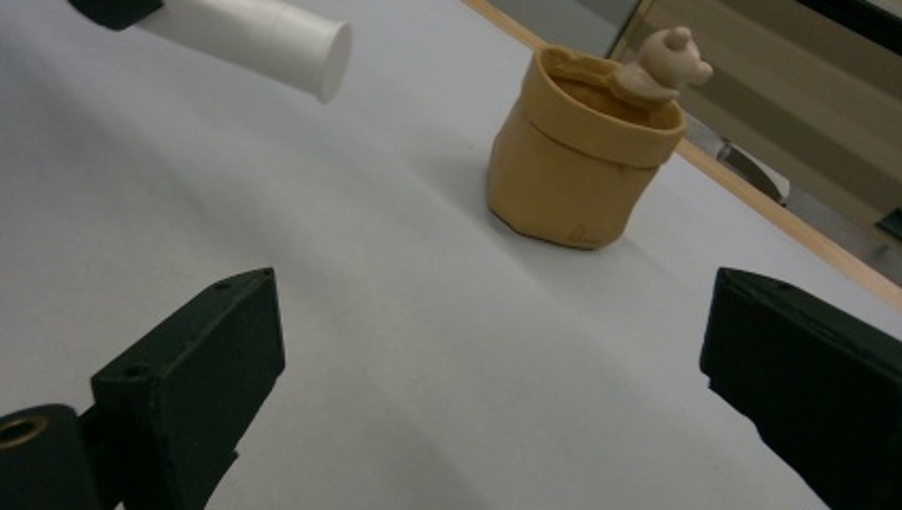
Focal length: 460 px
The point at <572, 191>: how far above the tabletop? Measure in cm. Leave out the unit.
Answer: 3.7
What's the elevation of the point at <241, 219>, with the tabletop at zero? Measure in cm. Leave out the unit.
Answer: 0.0
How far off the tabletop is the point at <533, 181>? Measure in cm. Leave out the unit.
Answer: 3.4
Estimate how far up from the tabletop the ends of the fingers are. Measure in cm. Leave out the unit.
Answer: 7.0
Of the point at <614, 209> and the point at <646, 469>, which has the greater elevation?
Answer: point at <614, 209>
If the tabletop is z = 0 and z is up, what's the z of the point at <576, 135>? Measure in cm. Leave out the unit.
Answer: 6.3
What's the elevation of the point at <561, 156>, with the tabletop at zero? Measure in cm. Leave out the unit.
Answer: 5.2
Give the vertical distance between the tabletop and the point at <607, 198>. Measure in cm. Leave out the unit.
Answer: 3.9
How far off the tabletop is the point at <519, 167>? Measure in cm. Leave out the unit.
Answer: 3.5
